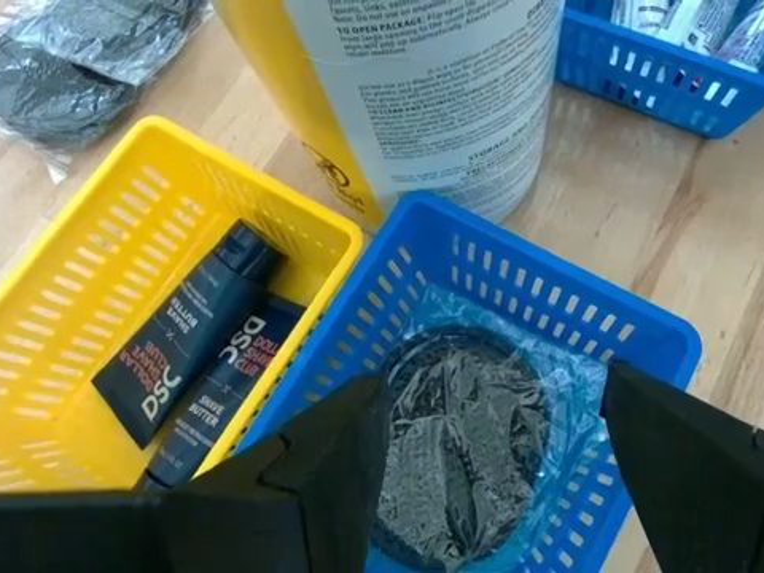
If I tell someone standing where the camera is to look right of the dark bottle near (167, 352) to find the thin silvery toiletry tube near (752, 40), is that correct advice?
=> Yes
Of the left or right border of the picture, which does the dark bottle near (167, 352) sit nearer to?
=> Left
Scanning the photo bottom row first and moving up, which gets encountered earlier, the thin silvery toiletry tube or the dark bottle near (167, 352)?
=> The dark bottle
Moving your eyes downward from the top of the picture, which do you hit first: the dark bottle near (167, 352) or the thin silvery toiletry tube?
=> The thin silvery toiletry tube
